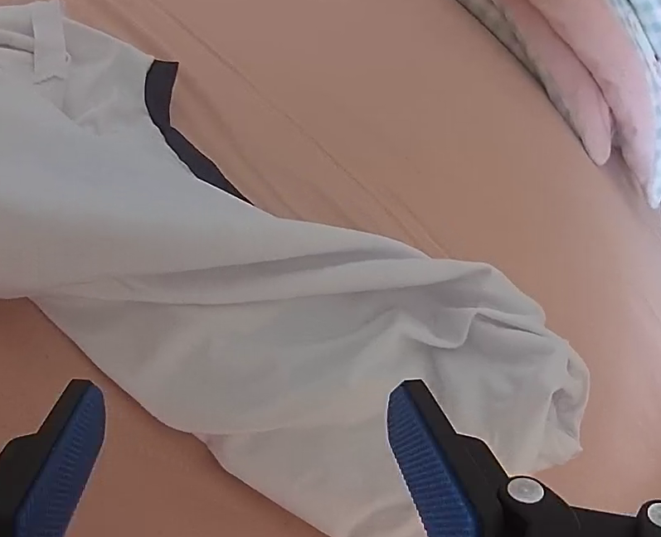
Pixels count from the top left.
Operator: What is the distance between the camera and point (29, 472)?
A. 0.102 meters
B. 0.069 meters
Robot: B
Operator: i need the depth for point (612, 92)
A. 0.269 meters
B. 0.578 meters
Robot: B
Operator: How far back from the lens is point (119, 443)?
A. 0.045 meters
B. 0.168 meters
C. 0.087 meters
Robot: B
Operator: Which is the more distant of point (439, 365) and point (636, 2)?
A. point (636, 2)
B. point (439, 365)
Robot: A
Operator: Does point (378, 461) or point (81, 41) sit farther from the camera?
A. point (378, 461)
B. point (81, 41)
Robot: B
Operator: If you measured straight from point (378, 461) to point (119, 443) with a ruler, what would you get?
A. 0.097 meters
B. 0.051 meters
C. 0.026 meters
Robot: A
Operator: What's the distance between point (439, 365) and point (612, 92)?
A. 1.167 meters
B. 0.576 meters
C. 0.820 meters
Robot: B
